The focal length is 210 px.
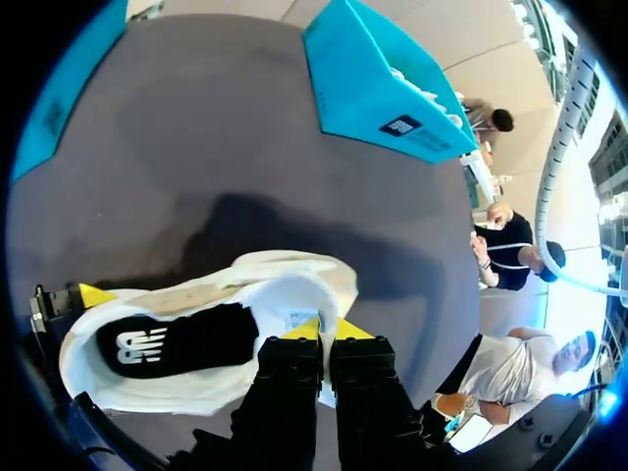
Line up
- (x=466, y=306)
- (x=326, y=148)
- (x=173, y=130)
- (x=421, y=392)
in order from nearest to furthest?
(x=173, y=130) → (x=326, y=148) → (x=421, y=392) → (x=466, y=306)

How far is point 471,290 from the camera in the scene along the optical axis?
1.923 ft

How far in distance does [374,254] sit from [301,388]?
0.26m

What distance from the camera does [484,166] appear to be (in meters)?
1.25

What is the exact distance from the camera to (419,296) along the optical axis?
374 millimetres

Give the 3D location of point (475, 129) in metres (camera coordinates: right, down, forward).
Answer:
(1.278, -0.973, 1.251)

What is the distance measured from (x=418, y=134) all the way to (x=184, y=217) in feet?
1.21

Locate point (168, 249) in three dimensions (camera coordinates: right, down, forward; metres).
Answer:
(-0.154, 0.008, 0.157)

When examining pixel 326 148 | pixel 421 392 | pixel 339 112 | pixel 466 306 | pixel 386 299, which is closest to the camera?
pixel 339 112

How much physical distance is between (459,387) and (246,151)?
115.8 centimetres

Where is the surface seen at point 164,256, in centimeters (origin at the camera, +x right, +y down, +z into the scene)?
(-15.8, 1.5, 15.4)

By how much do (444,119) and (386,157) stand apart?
0.14 meters

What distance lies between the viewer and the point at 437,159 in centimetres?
43.7

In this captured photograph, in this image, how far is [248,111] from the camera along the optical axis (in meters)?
0.21

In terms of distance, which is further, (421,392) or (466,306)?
(466,306)

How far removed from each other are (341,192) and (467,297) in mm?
584

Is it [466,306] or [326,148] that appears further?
[466,306]

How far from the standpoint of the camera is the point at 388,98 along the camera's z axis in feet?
0.66

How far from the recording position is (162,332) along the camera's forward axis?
13.3 cm

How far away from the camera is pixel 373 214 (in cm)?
31.4

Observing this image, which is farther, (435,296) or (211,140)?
(435,296)

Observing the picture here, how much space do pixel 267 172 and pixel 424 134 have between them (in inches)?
10.93

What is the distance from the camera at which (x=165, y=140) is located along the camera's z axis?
0.15 metres
